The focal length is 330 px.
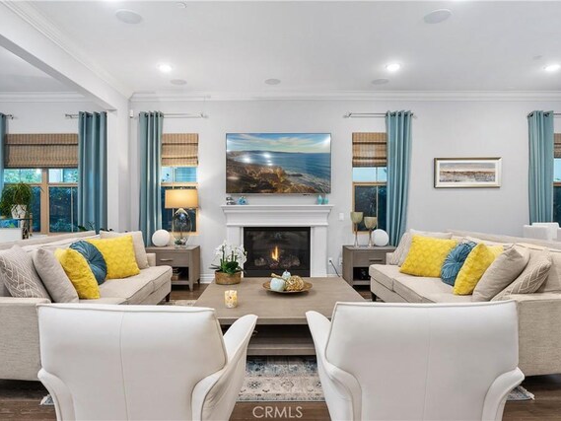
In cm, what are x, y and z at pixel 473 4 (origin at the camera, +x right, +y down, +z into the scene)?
(164, -175, 280)

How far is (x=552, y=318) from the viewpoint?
199 centimetres

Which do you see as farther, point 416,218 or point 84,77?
point 416,218

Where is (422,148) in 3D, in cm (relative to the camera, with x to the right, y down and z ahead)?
(216, -95, 504)

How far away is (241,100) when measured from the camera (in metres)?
5.01

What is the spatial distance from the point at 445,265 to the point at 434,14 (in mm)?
2237

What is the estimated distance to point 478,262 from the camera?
2.48m

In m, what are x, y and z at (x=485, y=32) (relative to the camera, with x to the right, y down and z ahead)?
(2.01, -1.75, 3.24)

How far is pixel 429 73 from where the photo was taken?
427 cm

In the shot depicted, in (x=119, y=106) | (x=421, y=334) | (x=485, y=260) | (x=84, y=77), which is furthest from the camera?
(x=119, y=106)

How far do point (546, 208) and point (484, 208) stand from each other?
85 cm

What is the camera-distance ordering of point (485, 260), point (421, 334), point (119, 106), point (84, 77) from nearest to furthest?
point (421, 334) → point (485, 260) → point (84, 77) → point (119, 106)

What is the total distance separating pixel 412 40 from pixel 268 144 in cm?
229

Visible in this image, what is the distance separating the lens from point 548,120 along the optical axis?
4950 mm

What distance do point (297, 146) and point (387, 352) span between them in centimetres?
411

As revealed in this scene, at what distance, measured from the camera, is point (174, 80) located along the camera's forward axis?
448 centimetres

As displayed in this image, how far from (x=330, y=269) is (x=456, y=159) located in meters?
2.55

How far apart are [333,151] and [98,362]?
4421 mm

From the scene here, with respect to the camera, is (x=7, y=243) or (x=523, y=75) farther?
(x=523, y=75)

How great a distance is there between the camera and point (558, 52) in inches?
145

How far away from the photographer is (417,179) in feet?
16.5

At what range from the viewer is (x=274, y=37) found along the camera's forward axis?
3346 millimetres
